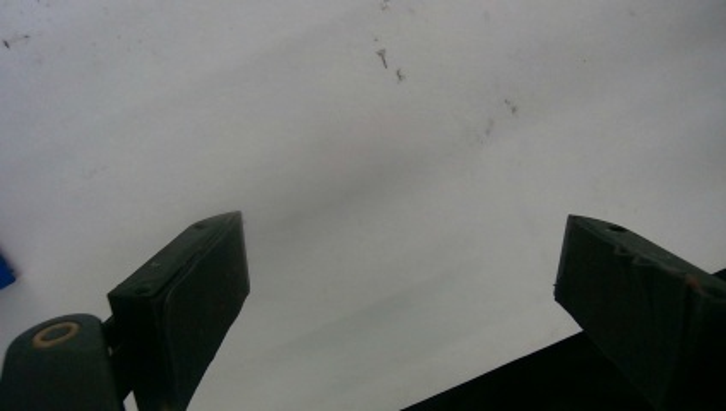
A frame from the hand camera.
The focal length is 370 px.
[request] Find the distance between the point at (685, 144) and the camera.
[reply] The depth is 17.7 centimeters.
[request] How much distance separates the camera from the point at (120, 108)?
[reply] 14.9 centimeters from the camera.
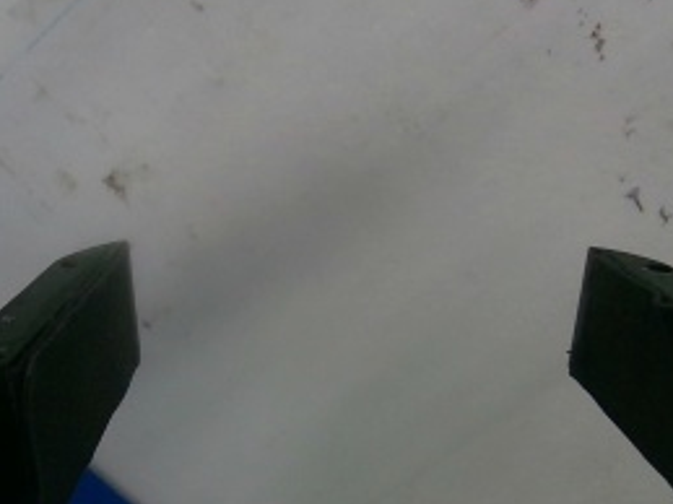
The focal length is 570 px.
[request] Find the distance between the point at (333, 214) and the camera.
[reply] The depth is 15.8 centimeters.
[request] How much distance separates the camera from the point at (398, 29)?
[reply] 14.2 centimeters from the camera.
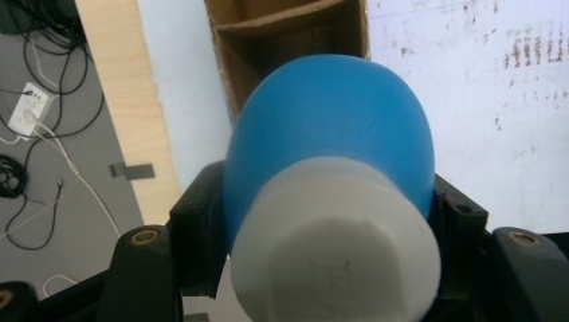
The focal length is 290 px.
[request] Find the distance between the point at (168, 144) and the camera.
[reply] The depth is 40.7 centimeters.
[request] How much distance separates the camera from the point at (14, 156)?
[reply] 115.2 centimeters from the camera.
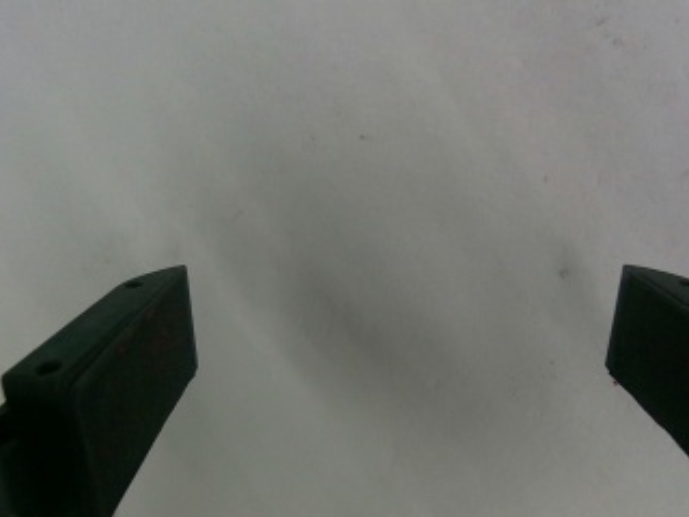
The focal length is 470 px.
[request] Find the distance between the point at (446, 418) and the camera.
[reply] The depth is 12.3 centimeters.
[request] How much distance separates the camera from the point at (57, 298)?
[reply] 13.4 centimeters from the camera.
